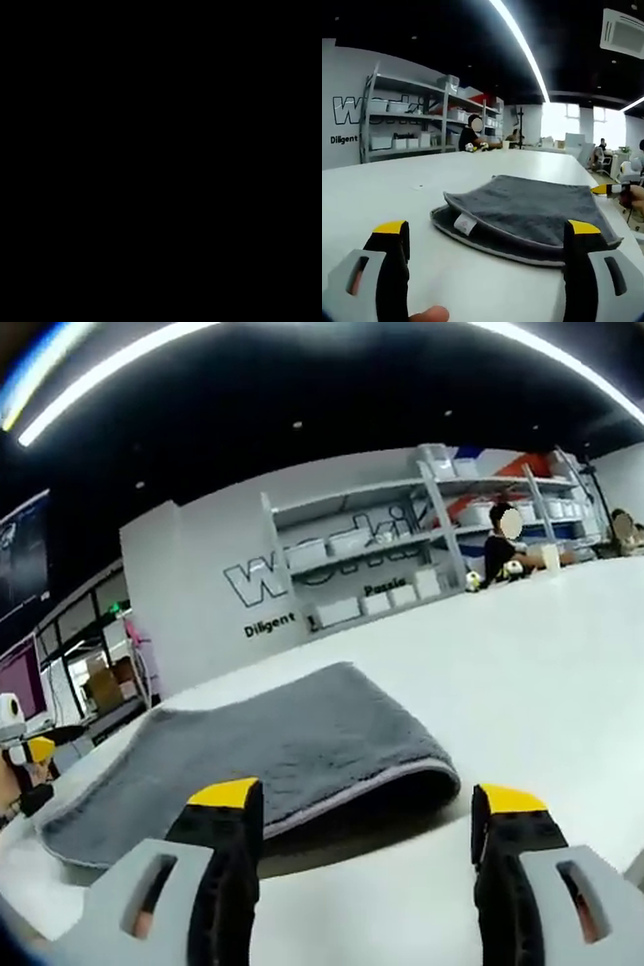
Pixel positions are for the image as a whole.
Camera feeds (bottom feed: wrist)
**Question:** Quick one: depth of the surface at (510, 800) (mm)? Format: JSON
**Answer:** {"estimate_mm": 65}

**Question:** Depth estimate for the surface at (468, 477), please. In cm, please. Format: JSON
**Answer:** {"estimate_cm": 225.9}

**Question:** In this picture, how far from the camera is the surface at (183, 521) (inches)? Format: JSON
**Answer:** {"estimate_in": 100.3}

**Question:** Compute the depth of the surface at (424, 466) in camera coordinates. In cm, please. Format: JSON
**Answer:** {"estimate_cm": 212.4}

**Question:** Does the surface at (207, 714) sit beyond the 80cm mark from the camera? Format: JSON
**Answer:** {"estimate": false}

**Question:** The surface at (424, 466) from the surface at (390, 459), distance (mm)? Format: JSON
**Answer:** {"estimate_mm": 918}

